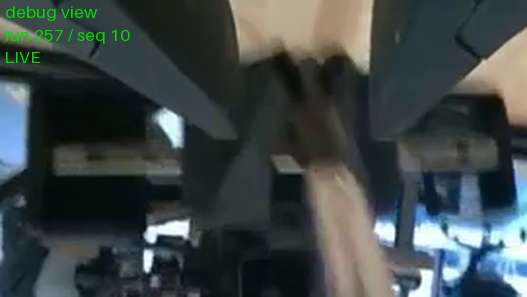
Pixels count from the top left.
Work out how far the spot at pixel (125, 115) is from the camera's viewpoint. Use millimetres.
About 254 millimeters
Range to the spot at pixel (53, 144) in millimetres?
About 245 millimeters
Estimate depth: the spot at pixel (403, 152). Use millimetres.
About 250 millimeters
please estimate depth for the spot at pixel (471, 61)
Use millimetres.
About 74 millimeters
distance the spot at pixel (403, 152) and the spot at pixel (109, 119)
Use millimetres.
About 114 millimeters
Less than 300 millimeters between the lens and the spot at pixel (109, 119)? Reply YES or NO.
YES
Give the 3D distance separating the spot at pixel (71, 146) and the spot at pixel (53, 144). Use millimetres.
About 6 millimeters
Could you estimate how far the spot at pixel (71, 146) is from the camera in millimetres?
About 245 millimeters
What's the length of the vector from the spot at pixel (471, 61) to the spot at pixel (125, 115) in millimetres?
About 196 millimeters
